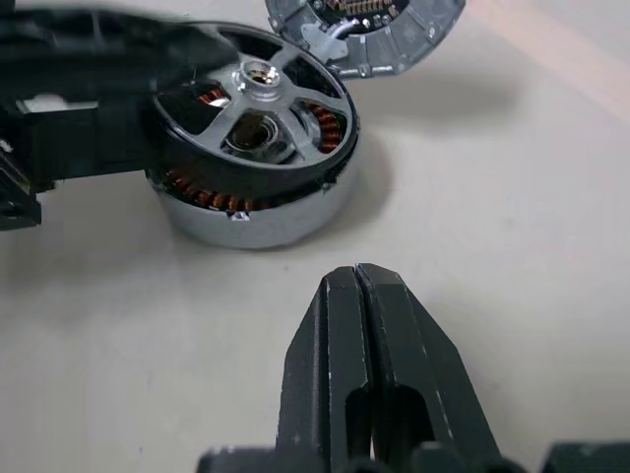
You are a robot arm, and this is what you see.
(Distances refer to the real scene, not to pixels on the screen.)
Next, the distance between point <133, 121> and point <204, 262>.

I'd say 5.9 cm.

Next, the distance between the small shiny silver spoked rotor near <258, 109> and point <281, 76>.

I'd say 2.1 cm.

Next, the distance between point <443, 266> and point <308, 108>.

I'd say 8.3 cm.

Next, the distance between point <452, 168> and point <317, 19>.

I'd say 9.1 cm.

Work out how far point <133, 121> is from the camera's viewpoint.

Maybe 12.6 cm.

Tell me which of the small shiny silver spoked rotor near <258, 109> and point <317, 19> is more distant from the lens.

Probably point <317, 19>.

